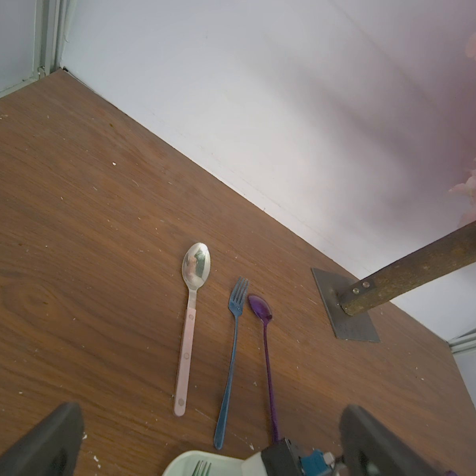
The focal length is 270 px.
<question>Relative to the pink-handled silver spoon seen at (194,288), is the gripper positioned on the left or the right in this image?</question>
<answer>Right.</answer>
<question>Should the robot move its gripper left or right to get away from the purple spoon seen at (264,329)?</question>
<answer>Left.</answer>
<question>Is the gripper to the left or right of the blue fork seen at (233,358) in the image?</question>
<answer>Left.</answer>
